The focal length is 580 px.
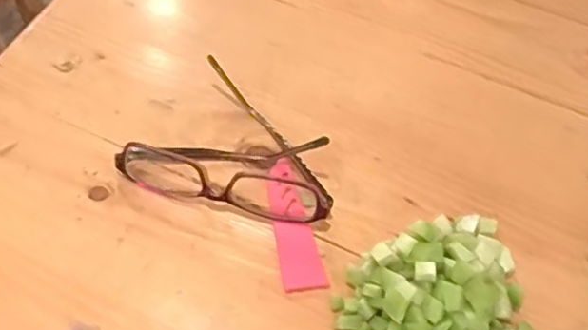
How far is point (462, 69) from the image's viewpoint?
439 mm

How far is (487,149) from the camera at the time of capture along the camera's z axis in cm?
40.7

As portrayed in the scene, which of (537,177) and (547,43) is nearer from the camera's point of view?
(537,177)

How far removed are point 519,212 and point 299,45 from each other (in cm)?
19.5

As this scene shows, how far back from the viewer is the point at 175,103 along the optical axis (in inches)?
15.87

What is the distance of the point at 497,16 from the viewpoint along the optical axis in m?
0.468

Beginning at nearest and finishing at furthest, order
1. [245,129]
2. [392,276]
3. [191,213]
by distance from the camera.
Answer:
[392,276] < [191,213] < [245,129]

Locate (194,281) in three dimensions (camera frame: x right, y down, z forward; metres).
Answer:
(-0.059, 0.069, 0.335)

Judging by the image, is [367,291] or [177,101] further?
[177,101]

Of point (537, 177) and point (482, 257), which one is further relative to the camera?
point (537, 177)

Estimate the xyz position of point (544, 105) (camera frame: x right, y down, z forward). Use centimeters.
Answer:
(17.5, -4.2, 42.8)

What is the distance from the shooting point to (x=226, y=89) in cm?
40.9

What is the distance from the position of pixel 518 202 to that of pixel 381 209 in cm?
9.0

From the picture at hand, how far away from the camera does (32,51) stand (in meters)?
0.409

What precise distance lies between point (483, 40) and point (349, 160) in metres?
0.152

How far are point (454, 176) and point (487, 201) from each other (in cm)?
2.6

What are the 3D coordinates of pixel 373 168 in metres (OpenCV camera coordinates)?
(0.051, 0.003, 0.389)

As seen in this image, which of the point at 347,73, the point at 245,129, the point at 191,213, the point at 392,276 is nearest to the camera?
the point at 392,276

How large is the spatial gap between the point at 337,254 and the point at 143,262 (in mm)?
117

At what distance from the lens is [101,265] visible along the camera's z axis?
1.092ft

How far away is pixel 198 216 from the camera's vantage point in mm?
358

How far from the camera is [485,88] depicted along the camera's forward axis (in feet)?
1.414
